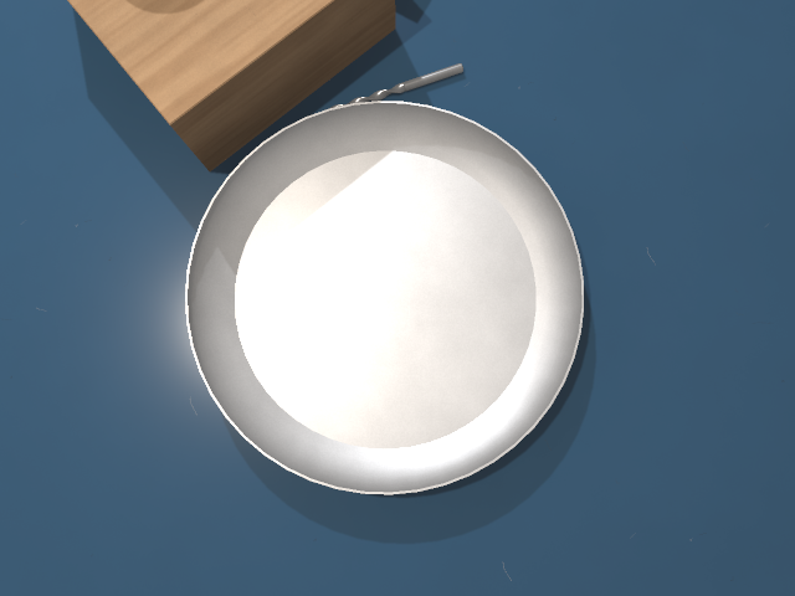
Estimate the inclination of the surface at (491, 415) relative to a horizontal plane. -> Approximately 28 degrees.
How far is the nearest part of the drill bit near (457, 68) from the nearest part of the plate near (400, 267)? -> Approximately 1.3 cm.
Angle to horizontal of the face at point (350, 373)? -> Approximately 0 degrees.
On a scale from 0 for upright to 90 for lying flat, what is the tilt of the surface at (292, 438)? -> Approximately 56 degrees.
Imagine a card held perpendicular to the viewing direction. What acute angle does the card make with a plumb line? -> Approximately 81 degrees.
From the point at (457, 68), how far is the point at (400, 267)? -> Approximately 10.6 cm.
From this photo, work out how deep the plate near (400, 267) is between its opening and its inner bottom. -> Approximately 1.7 cm.
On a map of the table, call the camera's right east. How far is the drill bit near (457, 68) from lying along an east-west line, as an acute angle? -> Approximately 20 degrees.
